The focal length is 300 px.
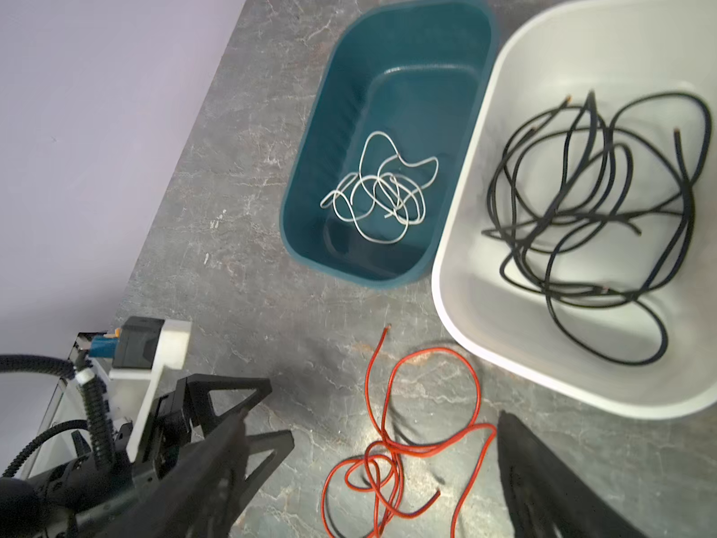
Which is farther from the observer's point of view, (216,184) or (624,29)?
(216,184)

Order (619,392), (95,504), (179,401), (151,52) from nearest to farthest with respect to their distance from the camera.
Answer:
(619,392) → (95,504) → (179,401) → (151,52)

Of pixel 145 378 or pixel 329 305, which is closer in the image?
pixel 145 378

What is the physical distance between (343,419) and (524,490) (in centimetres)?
25.0

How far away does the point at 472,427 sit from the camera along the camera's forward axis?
0.249 m

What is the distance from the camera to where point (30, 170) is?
43.8 centimetres

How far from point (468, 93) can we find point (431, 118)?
0.133 feet

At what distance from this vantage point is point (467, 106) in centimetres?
28.8

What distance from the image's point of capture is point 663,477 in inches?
7.62

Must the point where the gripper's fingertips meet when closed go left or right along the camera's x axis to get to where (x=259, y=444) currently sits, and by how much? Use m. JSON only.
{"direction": "left", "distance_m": 0.078}

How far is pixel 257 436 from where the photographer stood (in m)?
0.240

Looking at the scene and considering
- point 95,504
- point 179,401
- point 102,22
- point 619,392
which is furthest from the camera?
point 102,22

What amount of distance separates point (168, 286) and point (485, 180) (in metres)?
0.469

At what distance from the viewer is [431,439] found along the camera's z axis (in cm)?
26.5

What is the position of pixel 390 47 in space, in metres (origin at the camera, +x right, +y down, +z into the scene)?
(0.034, -0.220, 0.311)

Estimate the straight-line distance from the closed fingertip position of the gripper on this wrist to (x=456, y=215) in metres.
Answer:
0.165

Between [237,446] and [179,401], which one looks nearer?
[237,446]

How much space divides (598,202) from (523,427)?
0.213 m

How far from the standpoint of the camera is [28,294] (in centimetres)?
48.9

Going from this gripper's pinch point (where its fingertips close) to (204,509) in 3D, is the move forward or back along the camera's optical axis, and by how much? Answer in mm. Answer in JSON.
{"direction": "back", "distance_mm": 18}

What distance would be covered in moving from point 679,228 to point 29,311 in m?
0.802

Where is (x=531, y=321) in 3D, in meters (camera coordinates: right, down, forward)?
(0.140, 0.039, 0.238)

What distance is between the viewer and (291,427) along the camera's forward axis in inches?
13.11

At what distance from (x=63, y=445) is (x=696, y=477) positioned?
0.790 m

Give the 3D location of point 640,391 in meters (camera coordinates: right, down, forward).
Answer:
(0.166, 0.067, 0.172)

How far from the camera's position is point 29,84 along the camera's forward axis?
1.343 ft

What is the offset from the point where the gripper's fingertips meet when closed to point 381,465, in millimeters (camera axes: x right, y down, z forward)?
(18, 121, 186)
